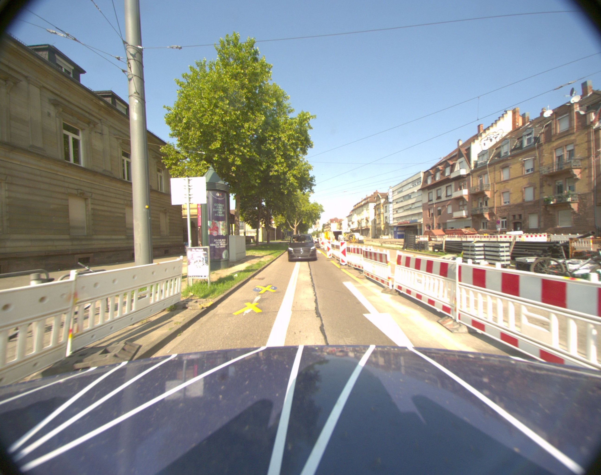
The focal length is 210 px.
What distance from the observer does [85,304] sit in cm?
266

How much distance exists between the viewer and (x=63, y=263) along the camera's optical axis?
10585 mm

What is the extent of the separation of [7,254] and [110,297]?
35.6 ft

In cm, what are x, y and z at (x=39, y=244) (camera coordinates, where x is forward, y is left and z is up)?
(968, 1200, -20)

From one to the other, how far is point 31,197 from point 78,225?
249 cm

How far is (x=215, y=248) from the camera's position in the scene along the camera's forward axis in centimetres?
1046

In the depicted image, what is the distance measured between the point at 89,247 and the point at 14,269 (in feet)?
10.8

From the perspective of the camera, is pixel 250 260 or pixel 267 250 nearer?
pixel 250 260

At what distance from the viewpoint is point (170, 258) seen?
1653 centimetres

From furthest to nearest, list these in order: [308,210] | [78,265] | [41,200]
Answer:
1. [308,210]
2. [78,265]
3. [41,200]

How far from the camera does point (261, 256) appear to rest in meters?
18.2

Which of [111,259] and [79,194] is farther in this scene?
[111,259]

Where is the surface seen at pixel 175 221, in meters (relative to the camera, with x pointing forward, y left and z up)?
(19.95, 11.95, 1.72)

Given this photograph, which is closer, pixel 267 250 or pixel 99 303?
pixel 99 303

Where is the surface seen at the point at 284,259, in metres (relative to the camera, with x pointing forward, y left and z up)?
(16.82, 1.34, -1.56)

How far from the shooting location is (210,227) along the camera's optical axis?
10387 millimetres

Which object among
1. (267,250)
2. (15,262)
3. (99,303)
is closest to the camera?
(99,303)

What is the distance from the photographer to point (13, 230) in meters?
8.86

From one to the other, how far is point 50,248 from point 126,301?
1157cm

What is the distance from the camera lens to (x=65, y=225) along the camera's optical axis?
1076 cm

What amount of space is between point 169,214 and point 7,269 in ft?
36.4

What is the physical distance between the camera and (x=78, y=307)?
258 cm

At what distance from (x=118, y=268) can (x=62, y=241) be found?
2627 millimetres
